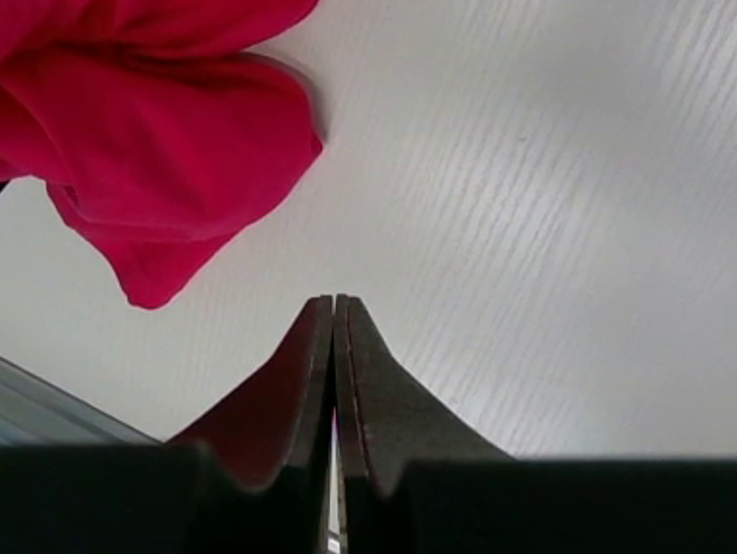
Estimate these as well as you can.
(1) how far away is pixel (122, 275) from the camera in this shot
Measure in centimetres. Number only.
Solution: 37
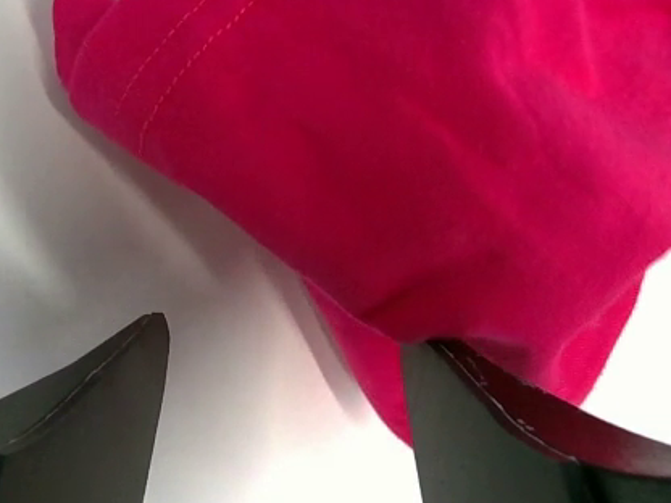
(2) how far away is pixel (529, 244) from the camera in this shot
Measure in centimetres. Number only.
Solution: 13
